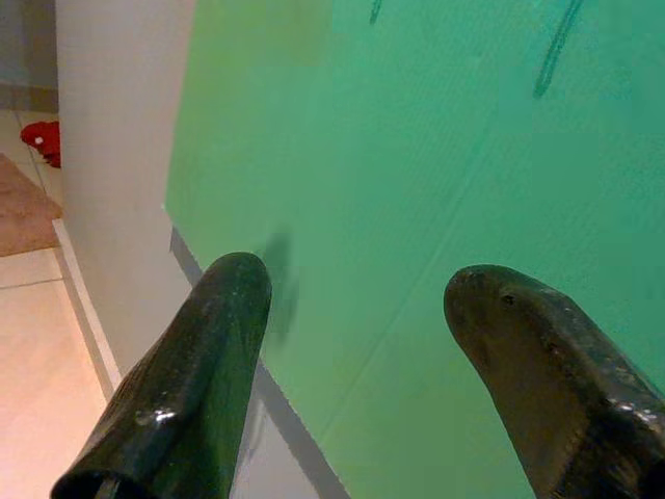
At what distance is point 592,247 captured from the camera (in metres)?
0.155

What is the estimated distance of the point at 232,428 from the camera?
0.239 ft

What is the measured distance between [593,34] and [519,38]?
0.027 meters

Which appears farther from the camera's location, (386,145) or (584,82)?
(386,145)

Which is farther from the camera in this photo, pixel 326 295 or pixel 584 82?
pixel 326 295

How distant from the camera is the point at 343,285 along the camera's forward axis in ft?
0.843

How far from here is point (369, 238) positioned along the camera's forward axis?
0.778ft

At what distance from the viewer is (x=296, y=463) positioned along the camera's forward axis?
34.8cm

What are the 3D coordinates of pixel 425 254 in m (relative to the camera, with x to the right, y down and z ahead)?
(0.049, 0.005, 0.210)

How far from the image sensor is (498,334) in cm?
8.1

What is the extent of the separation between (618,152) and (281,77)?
20.4cm

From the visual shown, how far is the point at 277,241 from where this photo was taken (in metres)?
0.303

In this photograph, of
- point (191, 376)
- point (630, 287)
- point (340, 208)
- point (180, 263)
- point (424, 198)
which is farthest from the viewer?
point (180, 263)

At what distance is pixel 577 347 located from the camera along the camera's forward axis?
6.4 cm

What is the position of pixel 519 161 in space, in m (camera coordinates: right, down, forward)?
(0.079, -0.034, 0.172)

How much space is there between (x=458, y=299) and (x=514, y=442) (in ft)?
0.102

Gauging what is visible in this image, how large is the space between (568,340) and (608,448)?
15 mm

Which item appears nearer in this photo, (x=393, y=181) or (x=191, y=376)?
(x=191, y=376)

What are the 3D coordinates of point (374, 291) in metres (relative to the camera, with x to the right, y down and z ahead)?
(0.027, 0.027, 0.238)

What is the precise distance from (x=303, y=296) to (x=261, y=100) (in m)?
0.142

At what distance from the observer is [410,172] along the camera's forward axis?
0.695 ft

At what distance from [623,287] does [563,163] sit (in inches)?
1.98

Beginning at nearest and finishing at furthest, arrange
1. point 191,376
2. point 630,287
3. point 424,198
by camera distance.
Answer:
1. point 191,376
2. point 630,287
3. point 424,198
